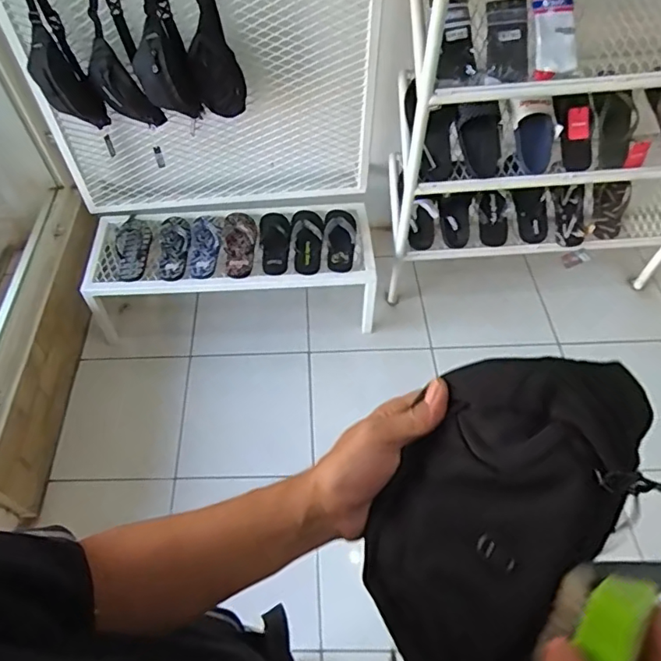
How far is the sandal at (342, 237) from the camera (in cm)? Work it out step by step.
Opposite edges: (339, 209), (339, 273)
Real size ≈ 19.7 cm
Apparent size = 273 − 209 = 64 px
Focal length ≈ 520 px
Distance = focal length × real size ÷ apparent size = 520 × 19.7 ÷ 64 = 160.1 cm
